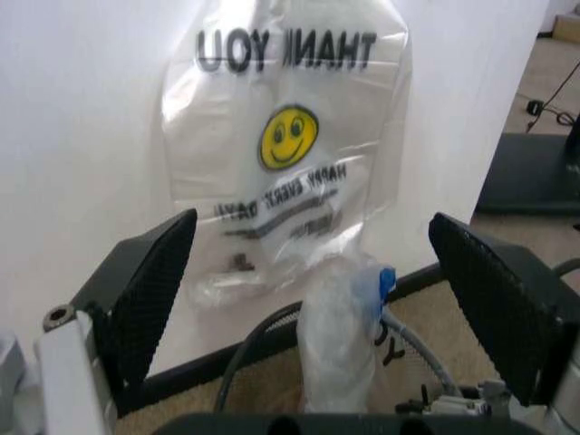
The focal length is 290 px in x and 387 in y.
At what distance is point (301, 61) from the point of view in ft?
1.223

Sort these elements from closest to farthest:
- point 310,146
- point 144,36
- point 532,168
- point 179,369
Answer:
1. point 144,36
2. point 310,146
3. point 179,369
4. point 532,168

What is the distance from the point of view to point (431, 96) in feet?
1.622

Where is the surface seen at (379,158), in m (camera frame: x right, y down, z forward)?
(0.148, -0.074, 0.480)

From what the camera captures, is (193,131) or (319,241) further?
(319,241)

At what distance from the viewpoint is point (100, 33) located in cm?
29.2

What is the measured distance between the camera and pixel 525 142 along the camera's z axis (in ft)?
3.957

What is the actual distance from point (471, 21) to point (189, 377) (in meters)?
0.660

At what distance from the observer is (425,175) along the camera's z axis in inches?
22.58

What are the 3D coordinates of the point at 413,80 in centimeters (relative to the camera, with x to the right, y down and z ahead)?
(19.9, -16.4, 46.5)

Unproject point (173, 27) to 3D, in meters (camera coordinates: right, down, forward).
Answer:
(-0.123, -0.154, 0.314)

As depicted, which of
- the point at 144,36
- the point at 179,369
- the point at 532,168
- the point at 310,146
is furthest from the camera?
the point at 532,168

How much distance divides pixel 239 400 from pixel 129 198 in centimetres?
34.3

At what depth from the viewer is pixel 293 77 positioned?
37.6 centimetres

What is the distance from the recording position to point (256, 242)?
39.6 cm

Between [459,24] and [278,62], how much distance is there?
0.312m

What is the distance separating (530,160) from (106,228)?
4.541ft

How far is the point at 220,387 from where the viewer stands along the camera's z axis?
547 mm

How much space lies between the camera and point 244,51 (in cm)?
31.3

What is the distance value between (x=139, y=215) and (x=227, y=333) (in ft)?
0.795

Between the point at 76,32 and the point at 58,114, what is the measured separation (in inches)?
2.68

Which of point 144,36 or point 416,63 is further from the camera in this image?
point 416,63

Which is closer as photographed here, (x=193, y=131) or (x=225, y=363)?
(x=193, y=131)
